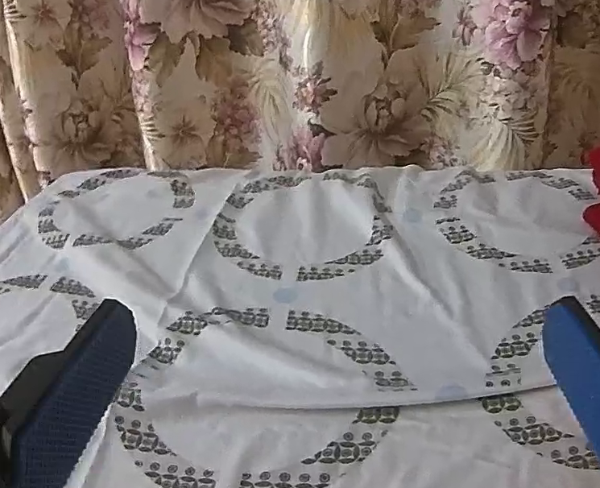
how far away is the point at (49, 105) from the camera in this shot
25.3 inches or so.
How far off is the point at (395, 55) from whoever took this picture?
Around 23.6 inches.
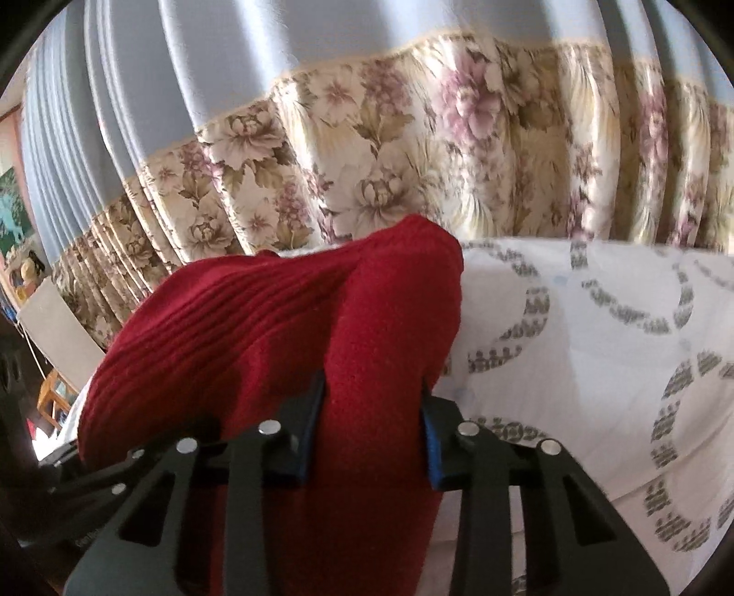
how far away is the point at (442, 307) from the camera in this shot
5.1 inches or so.
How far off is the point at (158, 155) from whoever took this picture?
Around 17.5 inches.
